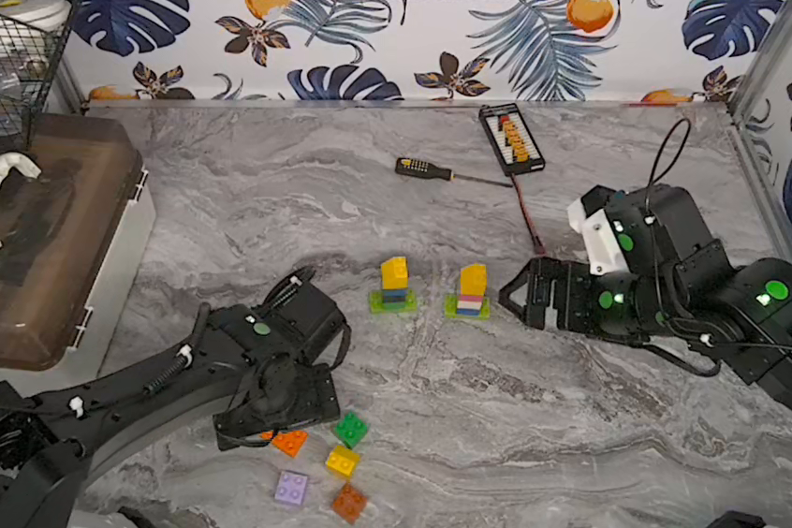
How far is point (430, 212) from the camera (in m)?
1.09
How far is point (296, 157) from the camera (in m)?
1.16
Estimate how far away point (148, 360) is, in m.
0.55
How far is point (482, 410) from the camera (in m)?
0.90
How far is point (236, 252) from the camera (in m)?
1.04
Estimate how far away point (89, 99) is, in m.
1.26
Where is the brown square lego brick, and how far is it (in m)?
(350, 504), 0.814 m
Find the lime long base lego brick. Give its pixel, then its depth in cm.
(378, 300), 96.6 cm
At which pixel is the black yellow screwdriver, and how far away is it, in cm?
(404, 165), 111.7 cm
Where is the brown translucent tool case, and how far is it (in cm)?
(33, 211), 85.9 cm
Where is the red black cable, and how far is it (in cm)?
(520, 191), 111.3 cm
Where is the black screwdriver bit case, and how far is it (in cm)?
(517, 150), 114.8 cm
